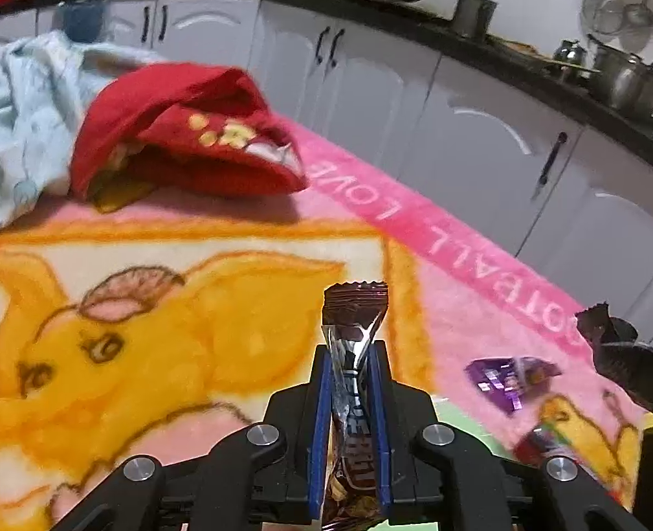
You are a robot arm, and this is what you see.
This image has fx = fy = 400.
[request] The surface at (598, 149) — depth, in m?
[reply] 0.645 m
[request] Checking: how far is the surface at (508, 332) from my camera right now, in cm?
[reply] 32.6 cm
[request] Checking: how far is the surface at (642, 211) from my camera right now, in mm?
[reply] 606 mm
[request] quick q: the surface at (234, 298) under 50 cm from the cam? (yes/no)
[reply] yes
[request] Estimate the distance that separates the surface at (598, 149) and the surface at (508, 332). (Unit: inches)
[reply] 23.0 in
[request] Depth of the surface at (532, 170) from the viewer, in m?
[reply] 0.778 m
